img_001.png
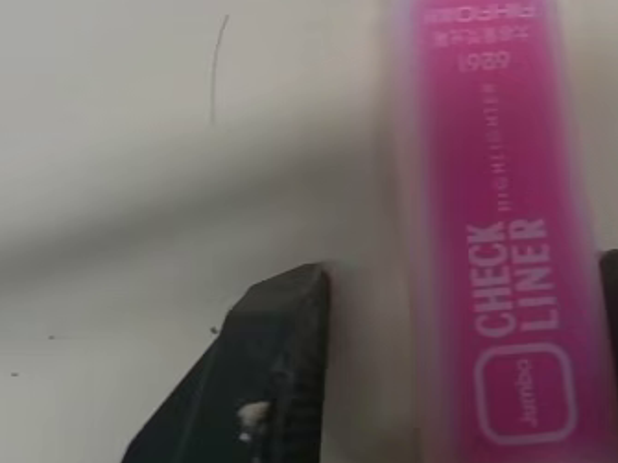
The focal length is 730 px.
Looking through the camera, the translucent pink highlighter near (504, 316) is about 84 mm away.
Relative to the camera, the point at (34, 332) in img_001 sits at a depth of 109 mm.
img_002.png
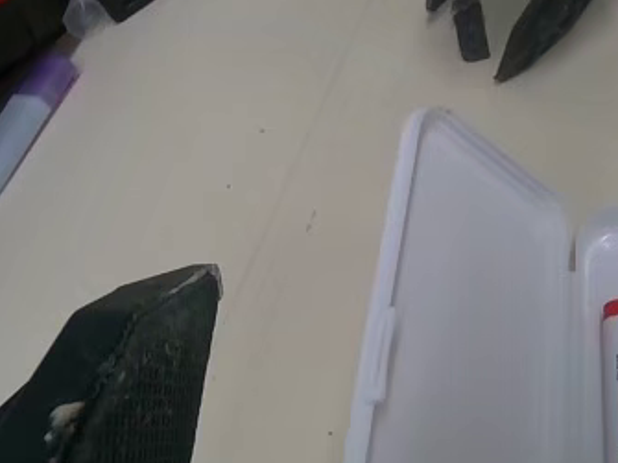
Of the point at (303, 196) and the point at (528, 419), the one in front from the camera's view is the point at (528, 419).
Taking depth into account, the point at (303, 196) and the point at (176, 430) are 278 mm apart.
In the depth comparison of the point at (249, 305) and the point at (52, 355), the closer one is the point at (52, 355).
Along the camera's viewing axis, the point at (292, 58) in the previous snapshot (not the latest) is 115 mm out.
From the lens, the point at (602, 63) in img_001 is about 106 mm away.
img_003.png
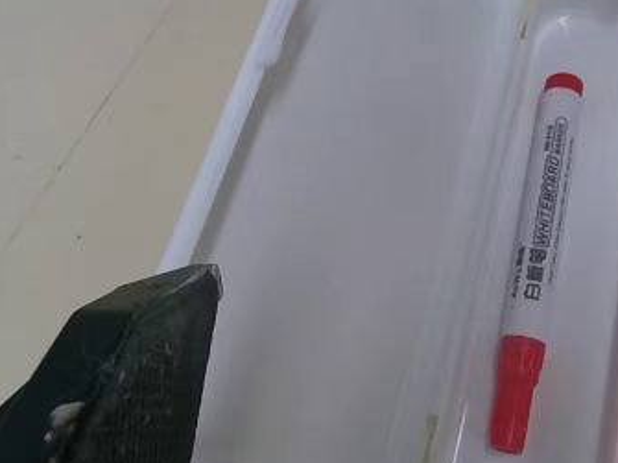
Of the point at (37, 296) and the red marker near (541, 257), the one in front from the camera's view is the red marker near (541, 257).
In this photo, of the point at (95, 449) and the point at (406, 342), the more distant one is the point at (406, 342).
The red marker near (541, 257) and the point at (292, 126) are 87 mm apart.
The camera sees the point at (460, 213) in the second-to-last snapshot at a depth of 237 mm.
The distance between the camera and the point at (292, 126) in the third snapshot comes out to 174 mm.
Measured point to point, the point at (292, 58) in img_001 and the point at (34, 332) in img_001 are 55 mm apart.
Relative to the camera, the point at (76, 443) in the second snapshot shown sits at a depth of 65 mm.
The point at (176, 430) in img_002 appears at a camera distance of 86 mm.
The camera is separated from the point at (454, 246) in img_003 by 218 mm.
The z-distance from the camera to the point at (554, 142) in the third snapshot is 225 mm.
